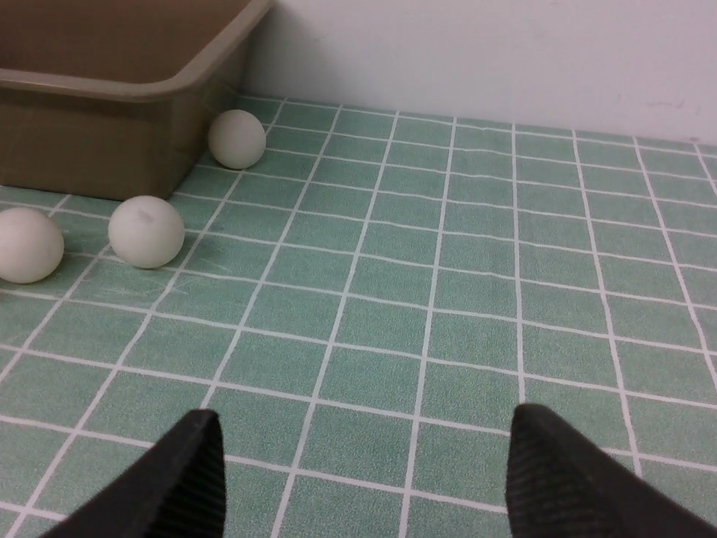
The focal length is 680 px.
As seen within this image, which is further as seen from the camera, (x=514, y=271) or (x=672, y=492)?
(x=514, y=271)

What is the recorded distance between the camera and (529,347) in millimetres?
339

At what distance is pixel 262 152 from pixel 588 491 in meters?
0.411

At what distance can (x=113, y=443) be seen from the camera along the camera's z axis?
276 millimetres

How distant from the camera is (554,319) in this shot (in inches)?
14.08

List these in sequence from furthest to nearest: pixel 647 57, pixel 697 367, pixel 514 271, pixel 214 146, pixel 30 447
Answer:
pixel 647 57
pixel 214 146
pixel 514 271
pixel 697 367
pixel 30 447

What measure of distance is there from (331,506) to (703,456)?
0.160 m

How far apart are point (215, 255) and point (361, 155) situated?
0.158 meters

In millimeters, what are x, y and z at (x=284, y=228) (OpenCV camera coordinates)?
(-45, -25, 411)

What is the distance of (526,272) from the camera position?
390 millimetres

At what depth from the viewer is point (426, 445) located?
11.23 inches

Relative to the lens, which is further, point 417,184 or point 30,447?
point 417,184

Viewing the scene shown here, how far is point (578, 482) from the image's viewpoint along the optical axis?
0.089 m

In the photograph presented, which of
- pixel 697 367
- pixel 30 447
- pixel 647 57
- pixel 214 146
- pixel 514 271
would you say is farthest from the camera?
pixel 647 57

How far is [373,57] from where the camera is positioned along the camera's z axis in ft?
1.786

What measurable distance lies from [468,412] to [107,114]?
249 mm

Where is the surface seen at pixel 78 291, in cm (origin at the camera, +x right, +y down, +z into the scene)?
(-14.6, 1.2, 35.2)

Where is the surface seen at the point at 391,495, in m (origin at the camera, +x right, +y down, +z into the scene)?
(0.013, 0.089, 0.264)

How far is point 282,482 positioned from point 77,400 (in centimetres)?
10.0

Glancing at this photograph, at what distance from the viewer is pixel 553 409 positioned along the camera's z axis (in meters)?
0.307

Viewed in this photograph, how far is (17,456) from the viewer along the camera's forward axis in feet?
0.879

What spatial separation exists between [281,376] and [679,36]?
395 millimetres

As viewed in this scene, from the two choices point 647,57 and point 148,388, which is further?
point 647,57
